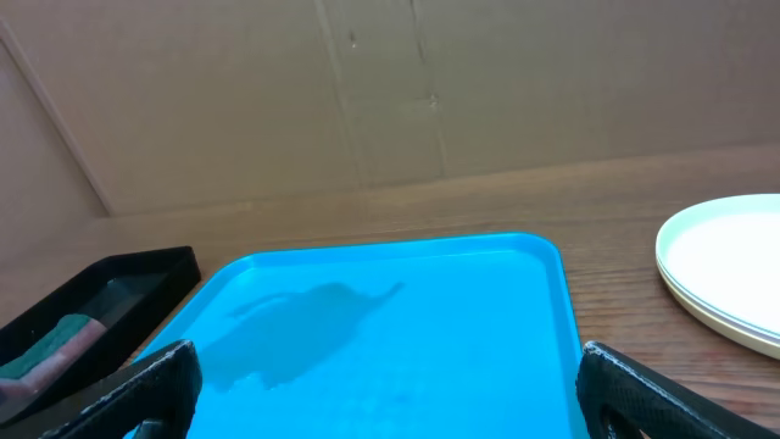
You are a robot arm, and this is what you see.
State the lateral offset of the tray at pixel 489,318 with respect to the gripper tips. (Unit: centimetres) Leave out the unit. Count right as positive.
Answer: 8.8
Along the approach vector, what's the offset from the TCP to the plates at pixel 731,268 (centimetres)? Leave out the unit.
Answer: 20.0
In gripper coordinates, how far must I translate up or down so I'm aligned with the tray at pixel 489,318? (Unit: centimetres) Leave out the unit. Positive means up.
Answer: -15.1
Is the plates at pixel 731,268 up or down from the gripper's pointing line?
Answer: down
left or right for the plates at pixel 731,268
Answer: right
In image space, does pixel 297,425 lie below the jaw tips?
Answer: yes
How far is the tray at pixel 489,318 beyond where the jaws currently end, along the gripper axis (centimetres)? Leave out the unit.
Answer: 20.5
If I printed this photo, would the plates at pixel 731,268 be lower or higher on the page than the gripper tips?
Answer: higher
